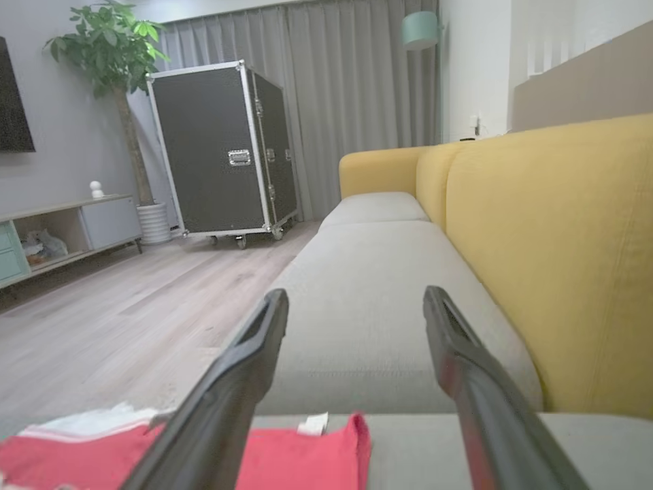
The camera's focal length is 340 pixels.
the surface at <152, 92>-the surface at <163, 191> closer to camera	surface at <152, 92>
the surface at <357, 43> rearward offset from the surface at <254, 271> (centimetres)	112
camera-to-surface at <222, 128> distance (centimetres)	251
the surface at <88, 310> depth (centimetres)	180
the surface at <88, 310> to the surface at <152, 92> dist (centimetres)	159
